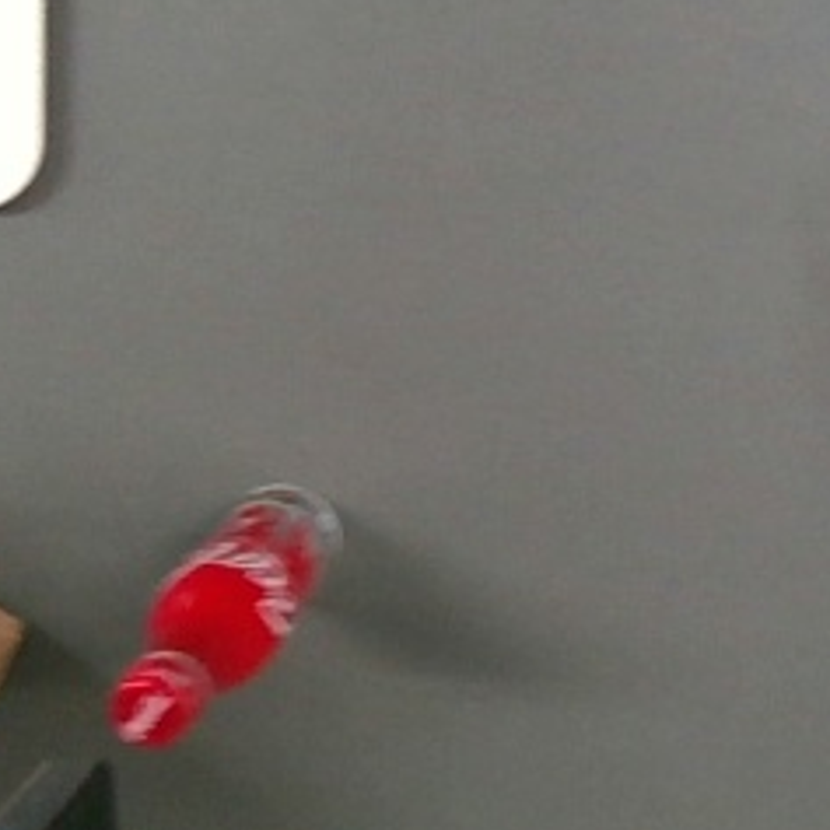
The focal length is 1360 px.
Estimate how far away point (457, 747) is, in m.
0.666
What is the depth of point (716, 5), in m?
0.599
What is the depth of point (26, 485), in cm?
64.6
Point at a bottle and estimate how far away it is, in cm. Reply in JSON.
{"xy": [236, 593], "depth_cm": 53.1}
